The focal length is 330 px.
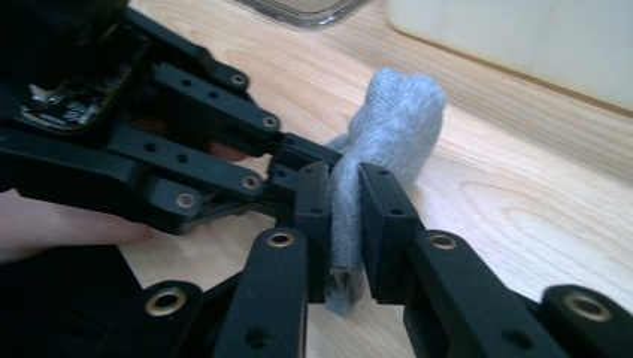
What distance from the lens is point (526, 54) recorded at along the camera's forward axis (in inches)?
6.86

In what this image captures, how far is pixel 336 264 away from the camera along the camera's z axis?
0.088 m

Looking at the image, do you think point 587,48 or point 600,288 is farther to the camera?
point 587,48

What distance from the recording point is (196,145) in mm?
141

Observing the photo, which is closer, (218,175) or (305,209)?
(305,209)

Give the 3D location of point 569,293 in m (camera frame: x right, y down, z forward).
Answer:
(0.044, 0.020, 0.056)

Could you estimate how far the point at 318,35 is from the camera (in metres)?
0.250

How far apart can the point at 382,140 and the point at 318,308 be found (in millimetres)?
75

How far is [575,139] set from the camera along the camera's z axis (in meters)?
0.158

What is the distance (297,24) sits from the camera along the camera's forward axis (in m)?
0.262

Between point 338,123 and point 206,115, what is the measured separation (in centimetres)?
8.8

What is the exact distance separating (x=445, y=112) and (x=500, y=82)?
0.041m

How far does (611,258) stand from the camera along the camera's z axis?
12.5 centimetres

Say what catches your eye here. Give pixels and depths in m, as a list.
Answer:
- sock [400,112]: 0.101 m

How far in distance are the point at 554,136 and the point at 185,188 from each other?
0.173 m

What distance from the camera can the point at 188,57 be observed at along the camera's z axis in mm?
125

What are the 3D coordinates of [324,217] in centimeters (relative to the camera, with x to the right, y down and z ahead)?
(0.2, 0.9, 7.3)

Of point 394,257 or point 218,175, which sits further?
point 218,175
